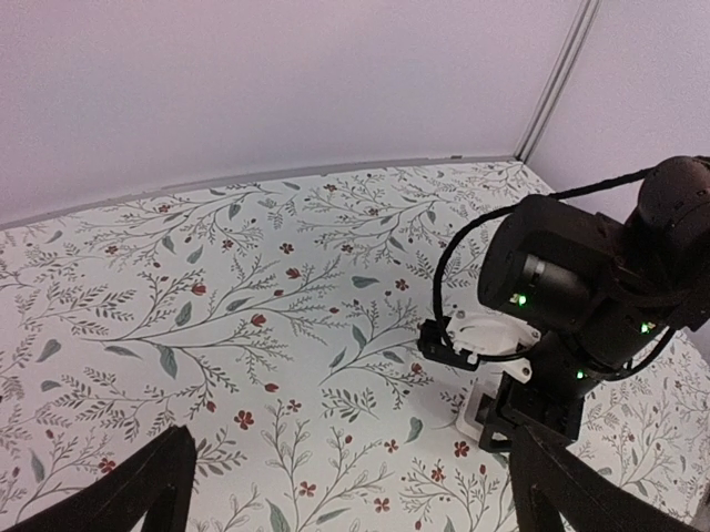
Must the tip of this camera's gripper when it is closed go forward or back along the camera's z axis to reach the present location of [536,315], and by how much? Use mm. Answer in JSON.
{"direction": "forward", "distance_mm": 98}

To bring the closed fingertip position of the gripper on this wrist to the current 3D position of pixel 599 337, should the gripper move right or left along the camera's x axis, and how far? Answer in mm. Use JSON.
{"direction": "right", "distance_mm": 148}

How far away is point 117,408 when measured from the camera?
26.9cm

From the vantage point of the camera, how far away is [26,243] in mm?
357

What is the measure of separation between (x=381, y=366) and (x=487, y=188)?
43.4cm

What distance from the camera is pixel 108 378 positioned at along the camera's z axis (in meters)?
0.285

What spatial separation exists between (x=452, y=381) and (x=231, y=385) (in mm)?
215

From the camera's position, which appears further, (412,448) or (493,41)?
(493,41)

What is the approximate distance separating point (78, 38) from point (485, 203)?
0.642 m

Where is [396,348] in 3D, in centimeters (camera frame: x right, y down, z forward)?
(4.6, 9.0, 37.9)

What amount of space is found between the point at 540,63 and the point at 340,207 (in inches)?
21.65

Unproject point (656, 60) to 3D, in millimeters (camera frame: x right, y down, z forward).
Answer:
(586, -385, 493)

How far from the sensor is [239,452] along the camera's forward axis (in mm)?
273

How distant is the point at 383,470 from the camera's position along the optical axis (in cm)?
28.8

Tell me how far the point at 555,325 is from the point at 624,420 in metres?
0.324

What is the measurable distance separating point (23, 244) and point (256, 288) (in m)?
0.320

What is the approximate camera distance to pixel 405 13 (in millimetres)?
465

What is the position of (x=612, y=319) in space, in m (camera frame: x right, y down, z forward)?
(0.150, 0.034, 0.181)

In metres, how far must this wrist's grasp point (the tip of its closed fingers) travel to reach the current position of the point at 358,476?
0.227

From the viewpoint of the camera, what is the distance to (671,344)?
0.475 m

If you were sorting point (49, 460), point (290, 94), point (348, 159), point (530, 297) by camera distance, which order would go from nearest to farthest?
point (530, 297)
point (49, 460)
point (290, 94)
point (348, 159)

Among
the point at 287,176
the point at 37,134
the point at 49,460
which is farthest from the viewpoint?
the point at 287,176

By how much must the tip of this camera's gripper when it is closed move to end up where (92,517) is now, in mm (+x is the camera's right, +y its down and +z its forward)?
(-49, -4, -45)

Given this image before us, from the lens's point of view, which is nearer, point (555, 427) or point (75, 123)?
point (555, 427)

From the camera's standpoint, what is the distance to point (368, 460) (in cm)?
29.2

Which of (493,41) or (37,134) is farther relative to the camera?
(493,41)

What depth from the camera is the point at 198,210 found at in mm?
461
